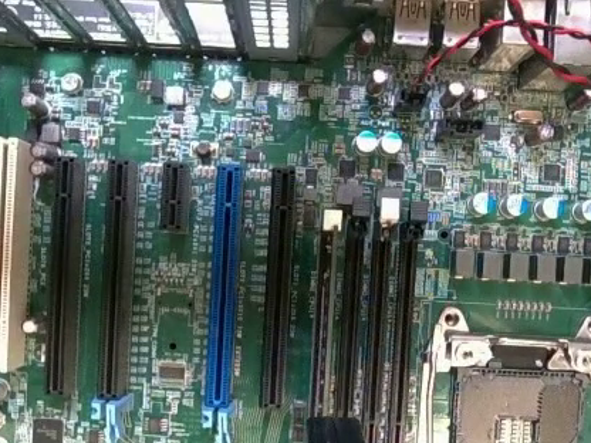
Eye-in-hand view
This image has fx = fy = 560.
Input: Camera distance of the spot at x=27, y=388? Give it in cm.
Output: 21.1cm
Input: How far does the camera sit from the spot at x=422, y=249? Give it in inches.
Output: 8.6in
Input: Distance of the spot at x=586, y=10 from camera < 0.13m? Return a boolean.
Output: false
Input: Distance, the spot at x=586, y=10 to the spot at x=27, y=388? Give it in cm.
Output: 24.4cm
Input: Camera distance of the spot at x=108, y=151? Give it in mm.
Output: 219mm
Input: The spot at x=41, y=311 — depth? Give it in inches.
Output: 8.4in
